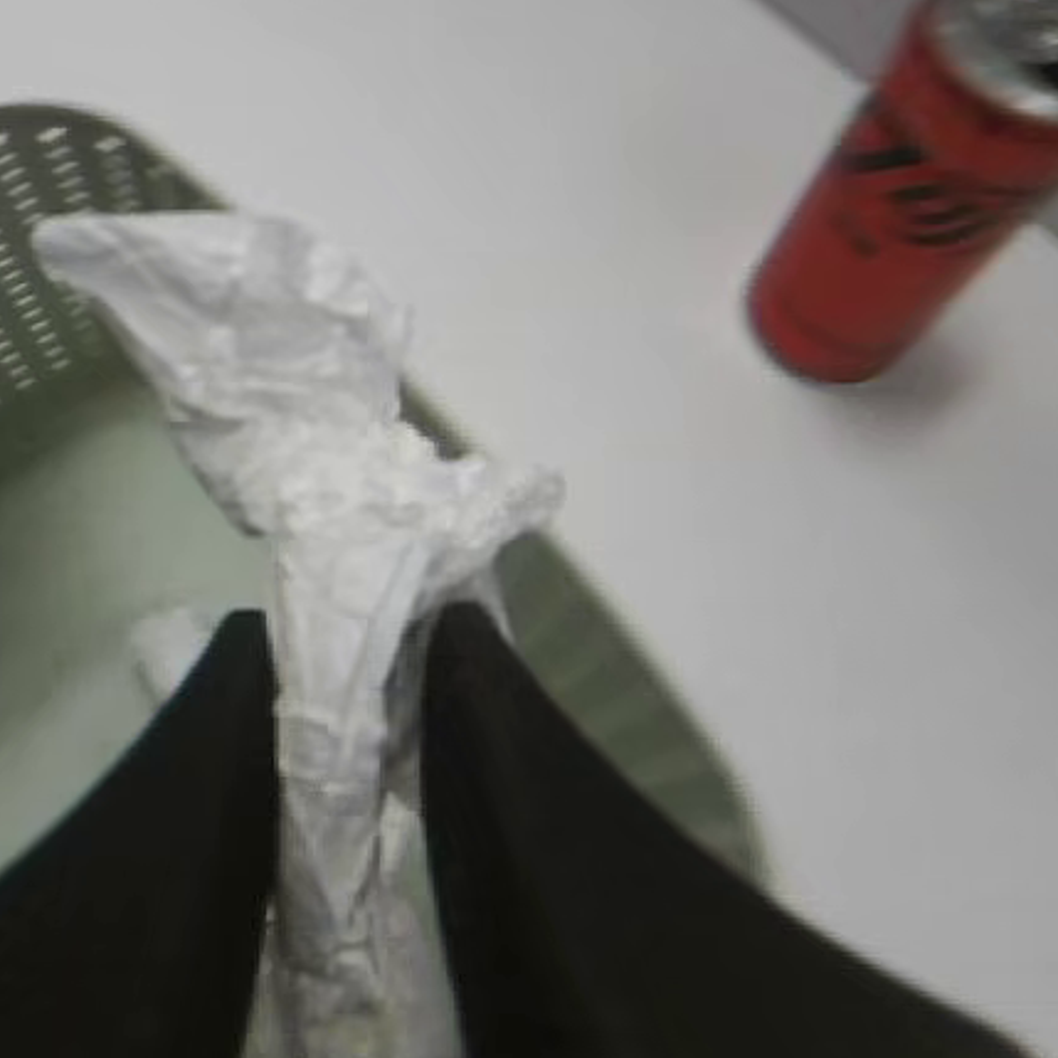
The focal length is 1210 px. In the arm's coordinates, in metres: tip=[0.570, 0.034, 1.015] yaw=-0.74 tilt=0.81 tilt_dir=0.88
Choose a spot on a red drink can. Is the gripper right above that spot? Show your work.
Red drink can: at (923, 166)
Going straight down, the gripper lands at: (361, 709)
Error right in the picture ≈ 0.143 m
Error up in the picture ≈ 0.165 m
Picture right, in the arm's axes = (cos(yaw), sin(yaw)) = (cos(-0.74), sin(-0.74)) = (0.738, -0.674)
Picture up, in the arm's axes = (-sin(yaw), cos(yaw)) = (0.674, 0.738)
Move = error right * picture right + error up * picture up = 0.143 * (0.738, -0.674) + 0.165 * (0.674, 0.738) = (0.217, 0.025) m
New position = tip + move = (0.570, 0.034) + (0.217, 0.025) = (0.787, 0.059) m
Length of the move = sqrt(0.217^2 + 0.025^2) = 0.218 m
Lined up (within 0.02 m)? 0.218 >= 0.02, so no
